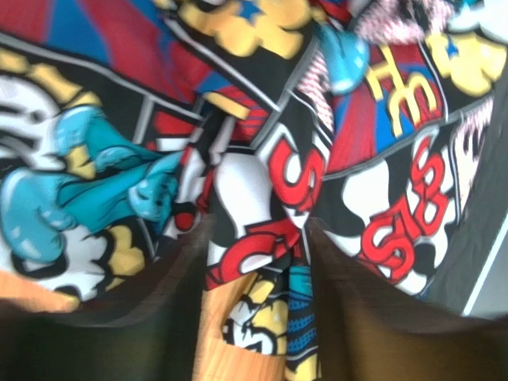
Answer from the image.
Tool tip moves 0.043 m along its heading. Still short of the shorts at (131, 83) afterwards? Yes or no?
yes
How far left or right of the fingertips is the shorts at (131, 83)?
For the shorts at (131, 83): 0.071 m to the left.
